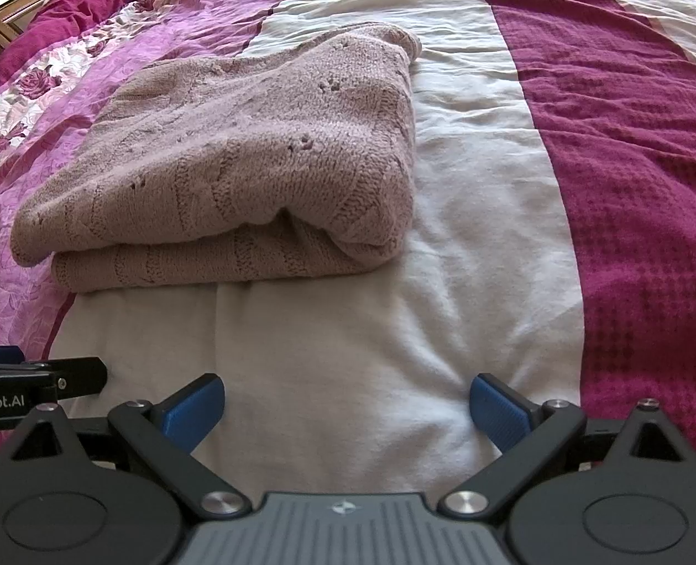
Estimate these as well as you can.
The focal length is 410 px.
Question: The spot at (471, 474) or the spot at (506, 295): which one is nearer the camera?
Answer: The spot at (471, 474)

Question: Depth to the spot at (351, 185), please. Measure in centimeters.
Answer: 14.9 cm

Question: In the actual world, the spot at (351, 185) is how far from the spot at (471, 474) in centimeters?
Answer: 11.4 cm

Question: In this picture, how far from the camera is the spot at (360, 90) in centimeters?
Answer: 17.8 cm

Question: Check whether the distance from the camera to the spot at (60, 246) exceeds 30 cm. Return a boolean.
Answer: False

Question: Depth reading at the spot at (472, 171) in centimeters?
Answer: 20.1 cm

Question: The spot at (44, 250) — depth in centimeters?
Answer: 18.8 cm

